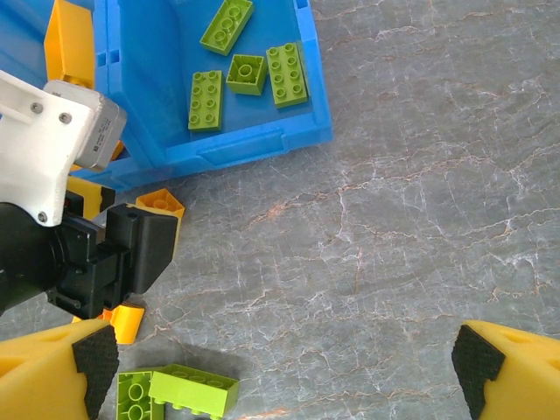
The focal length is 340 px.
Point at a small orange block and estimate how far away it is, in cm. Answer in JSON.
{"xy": [160, 200], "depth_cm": 32.2}
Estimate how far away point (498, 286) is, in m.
0.270
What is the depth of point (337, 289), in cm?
29.1
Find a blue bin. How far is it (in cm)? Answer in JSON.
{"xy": [150, 52], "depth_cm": 29.9}
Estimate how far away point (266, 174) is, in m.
0.328
